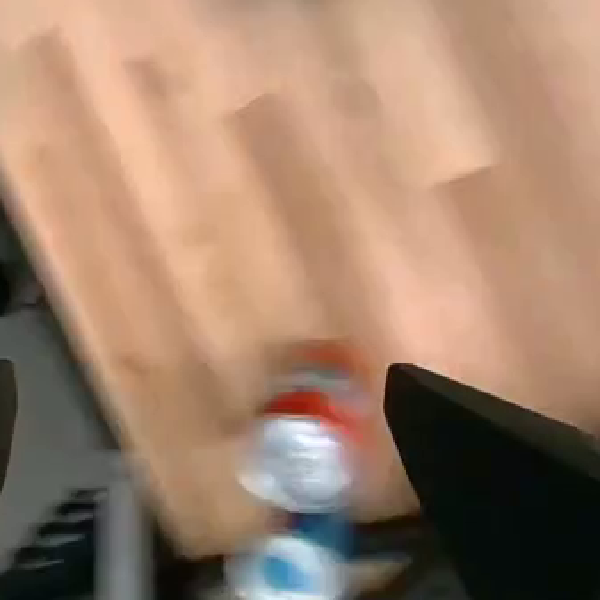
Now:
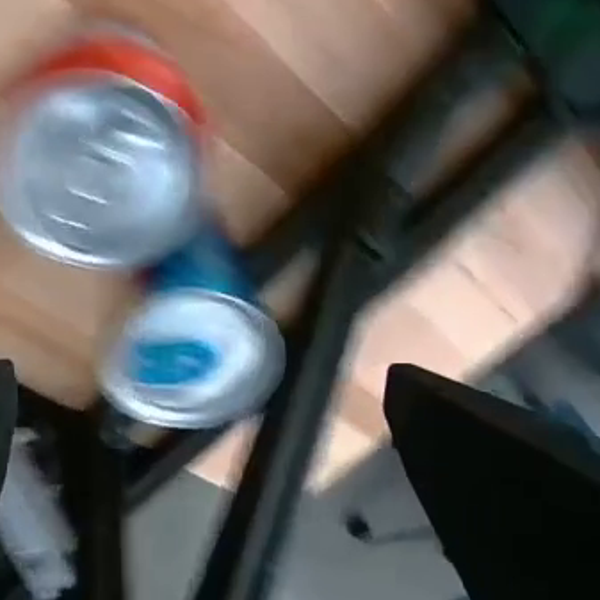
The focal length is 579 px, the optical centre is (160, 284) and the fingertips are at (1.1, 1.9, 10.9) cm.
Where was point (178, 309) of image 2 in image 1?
[303, 547]
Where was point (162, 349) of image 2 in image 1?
[283, 561]
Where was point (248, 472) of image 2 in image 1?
out of view
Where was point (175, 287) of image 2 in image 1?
[307, 535]
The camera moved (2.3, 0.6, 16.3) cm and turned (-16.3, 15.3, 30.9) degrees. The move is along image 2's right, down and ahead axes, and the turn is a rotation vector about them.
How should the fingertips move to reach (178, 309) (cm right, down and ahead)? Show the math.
Same point in image 1: (303, 547)
Lens distortion: small, but the shift is too small to rely on once the turn is undone
Estimated depth ≈ 16.1 cm
Right of the camera = (x - centre x) × depth / focal length = (178 - 160) × 16.1 / 579 = 0.5 cm
Down from the camera = (y - centre y) × depth / focal length = (309 - 284) × 16.1 / 579 = 0.7 cm
Offset = (right, down, depth) - fingertips = (0.5, 0.7, 16.1) - (1.1, 1.9, 10.9) = (-0.6, -1.2, 5.2) cm
Between the fingers? no
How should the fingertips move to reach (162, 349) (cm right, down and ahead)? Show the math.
Same point in image 1: (283, 561)
Lens distortion: small, but the shift is too small to rely on once the turn is undone
Estimated depth ≈ 16.7 cm
Right of the camera = (x - centre x) × depth / focal length = (162 - 160) × 16.7 / 579 = 0.1 cm
Down from the camera = (y - centre y) × depth / focal length = (349 - 284) × 16.7 / 579 = 1.9 cm
Offset = (right, down, depth) - fingertips = (0.1, 1.9, 16.7) - (1.1, 1.9, 10.9) = (-1.0, 0.0, 5.8) cm
Between the fingers? no
